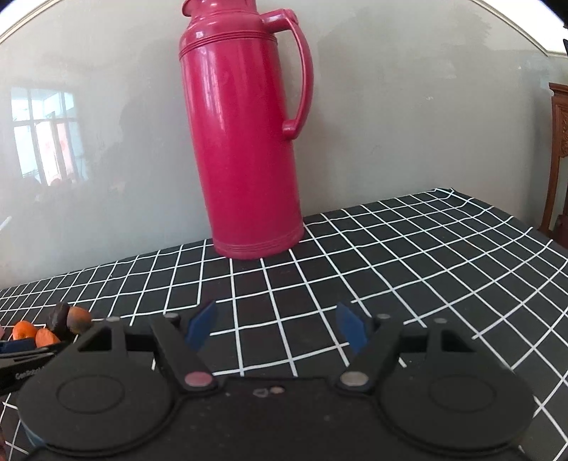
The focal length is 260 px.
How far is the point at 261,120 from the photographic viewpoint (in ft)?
0.905

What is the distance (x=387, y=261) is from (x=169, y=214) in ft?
1.084

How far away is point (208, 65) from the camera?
9.56 inches

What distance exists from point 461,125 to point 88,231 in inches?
31.14

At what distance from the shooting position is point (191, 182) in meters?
0.393

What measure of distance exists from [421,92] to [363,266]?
39.3 cm

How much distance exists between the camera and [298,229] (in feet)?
1.152

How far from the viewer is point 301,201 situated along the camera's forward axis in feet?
1.455

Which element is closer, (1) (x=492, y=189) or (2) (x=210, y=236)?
(2) (x=210, y=236)

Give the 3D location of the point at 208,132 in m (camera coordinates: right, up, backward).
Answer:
(-0.082, 0.128, -0.286)

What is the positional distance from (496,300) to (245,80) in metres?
0.350

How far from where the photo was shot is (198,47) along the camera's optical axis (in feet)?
0.764

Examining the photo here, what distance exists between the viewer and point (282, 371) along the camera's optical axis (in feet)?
0.581

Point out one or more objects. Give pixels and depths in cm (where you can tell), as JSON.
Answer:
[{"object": "wooden chair", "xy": [556, 158]}, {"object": "tall pink thermos flask", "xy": [245, 141], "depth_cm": 28.2}]

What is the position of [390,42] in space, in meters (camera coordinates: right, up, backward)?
(0.210, 0.373, -0.355)

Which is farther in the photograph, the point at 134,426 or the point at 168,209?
the point at 168,209

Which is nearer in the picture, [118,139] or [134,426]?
[134,426]

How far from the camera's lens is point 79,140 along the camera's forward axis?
1.044ft
